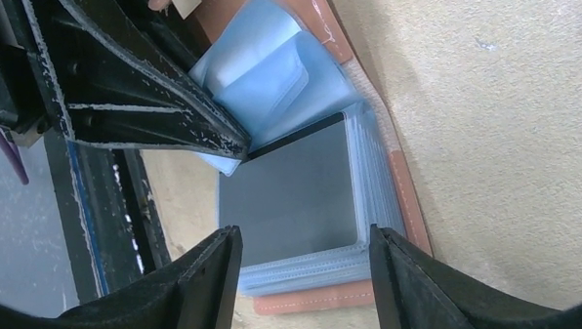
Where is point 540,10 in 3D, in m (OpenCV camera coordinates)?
(0.083, -0.051, 0.134)

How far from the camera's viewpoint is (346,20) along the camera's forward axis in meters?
0.185

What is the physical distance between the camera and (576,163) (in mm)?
132

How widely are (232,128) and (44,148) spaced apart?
0.992 feet

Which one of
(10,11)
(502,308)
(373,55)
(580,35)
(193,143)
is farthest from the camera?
(193,143)

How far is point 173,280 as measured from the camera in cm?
9.3

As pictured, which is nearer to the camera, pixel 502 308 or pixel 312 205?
pixel 502 308

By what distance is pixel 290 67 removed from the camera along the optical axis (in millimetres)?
154

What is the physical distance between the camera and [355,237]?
0.511ft

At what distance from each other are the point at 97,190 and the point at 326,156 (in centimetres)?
25.0

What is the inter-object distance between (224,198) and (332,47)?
0.092m

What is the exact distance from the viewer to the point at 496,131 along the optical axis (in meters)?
0.147

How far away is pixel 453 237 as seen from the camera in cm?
16.2

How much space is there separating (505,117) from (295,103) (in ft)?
0.258

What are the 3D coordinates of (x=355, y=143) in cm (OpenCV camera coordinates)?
(2.5, -0.8, 16.3)

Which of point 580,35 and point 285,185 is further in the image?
point 285,185

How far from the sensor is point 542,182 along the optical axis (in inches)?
5.47

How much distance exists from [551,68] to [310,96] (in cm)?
8.5

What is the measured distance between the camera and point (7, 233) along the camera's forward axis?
1.656 feet

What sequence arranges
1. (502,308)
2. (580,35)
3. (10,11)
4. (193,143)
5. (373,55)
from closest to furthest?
(502,308)
(580,35)
(10,11)
(373,55)
(193,143)

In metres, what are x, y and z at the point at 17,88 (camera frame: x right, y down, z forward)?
(-0.112, -0.031, 0.177)

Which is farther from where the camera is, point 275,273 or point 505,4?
point 275,273

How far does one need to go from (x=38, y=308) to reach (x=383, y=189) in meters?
0.434
